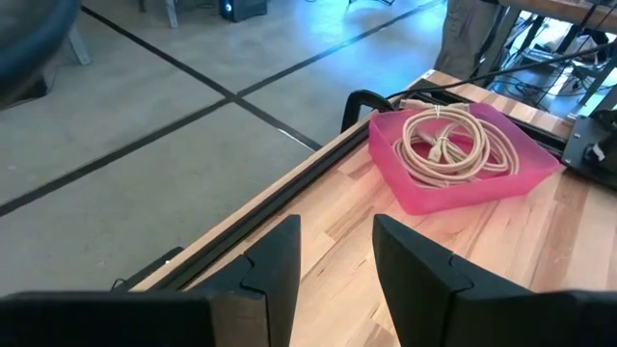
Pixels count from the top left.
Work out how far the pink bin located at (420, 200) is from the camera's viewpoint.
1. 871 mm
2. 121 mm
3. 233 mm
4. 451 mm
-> 4. 451 mm
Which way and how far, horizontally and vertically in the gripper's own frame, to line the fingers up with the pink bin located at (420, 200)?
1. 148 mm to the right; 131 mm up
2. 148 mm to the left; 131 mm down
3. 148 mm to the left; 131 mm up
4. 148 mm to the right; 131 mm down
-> 4. 148 mm to the right; 131 mm down
